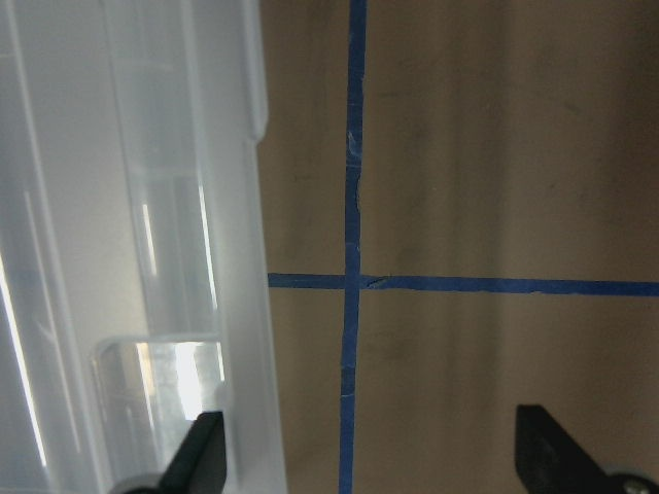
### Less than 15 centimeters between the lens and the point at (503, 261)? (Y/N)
N

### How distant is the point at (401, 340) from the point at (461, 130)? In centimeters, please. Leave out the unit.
14

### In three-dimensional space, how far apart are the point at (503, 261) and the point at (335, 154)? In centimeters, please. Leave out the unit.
13

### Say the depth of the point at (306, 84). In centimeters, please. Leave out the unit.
29

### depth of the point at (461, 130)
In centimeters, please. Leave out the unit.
29

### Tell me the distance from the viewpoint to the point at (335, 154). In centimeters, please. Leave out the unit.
30

